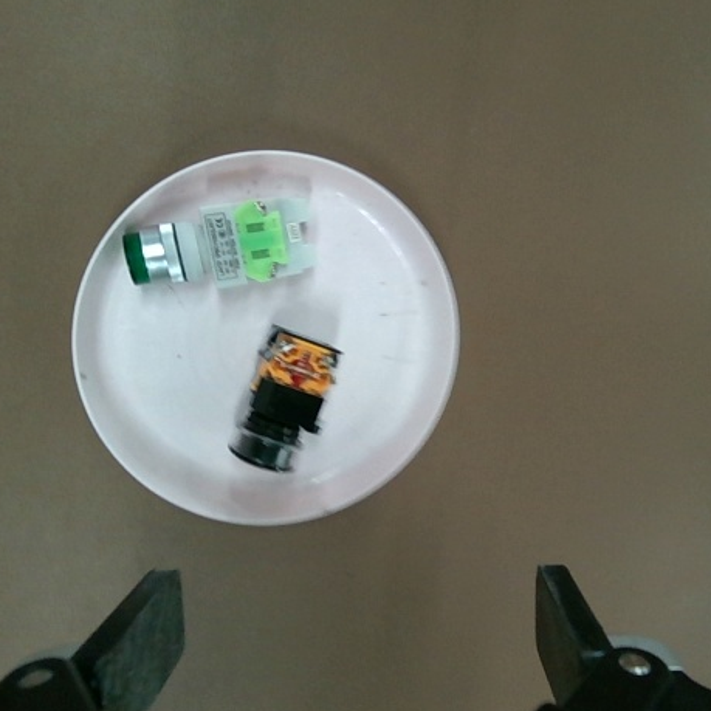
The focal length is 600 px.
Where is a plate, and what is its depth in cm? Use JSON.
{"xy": [389, 341], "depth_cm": 32.7}
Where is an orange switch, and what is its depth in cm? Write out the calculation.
Pixel: (290, 398)
Endpoints: (263, 468), (306, 337)
Size in pixels = sqrt((306 - 263)^2 + (468 - 337)^2) = 138 px
Real size ≈ 6.8 cm
Depth = focal length * real size / size in pixels = 600 * 6.8 / 138 = 29.6 cm
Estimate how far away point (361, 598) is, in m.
0.355
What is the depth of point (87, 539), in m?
0.300
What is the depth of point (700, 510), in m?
0.428
